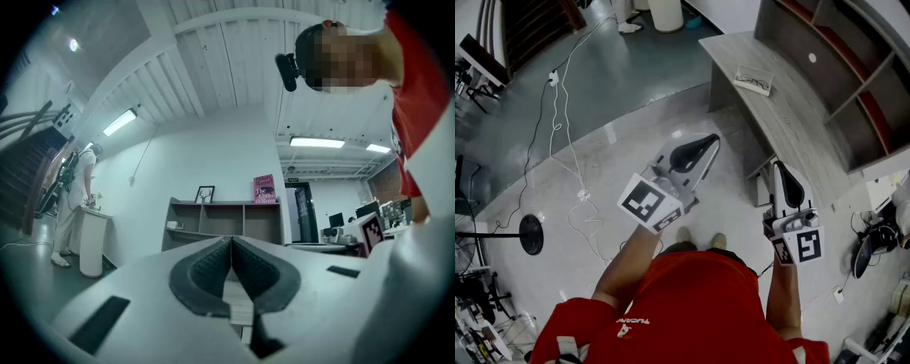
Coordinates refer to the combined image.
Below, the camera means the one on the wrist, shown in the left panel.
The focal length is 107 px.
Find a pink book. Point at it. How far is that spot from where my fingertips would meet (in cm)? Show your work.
Where the fingertips would meet: pixel (235, 231), depth ≈ 11.0 cm
Pink book: pixel (263, 189), depth ≈ 79.5 cm
Ahead = object depth - fingertip depth = 79.5 - 11.0 = 68.5 cm
Right of the fingertips ≈ 25.8 cm
Down from the fingertips ≈ 0.0 cm
Straight-line distance = √(ahead² + right² + down²) = √(68.5² + 25.8² + 0.0²) = 73.2 cm
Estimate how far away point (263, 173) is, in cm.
94.1
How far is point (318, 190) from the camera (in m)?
2.875
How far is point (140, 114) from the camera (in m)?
1.568
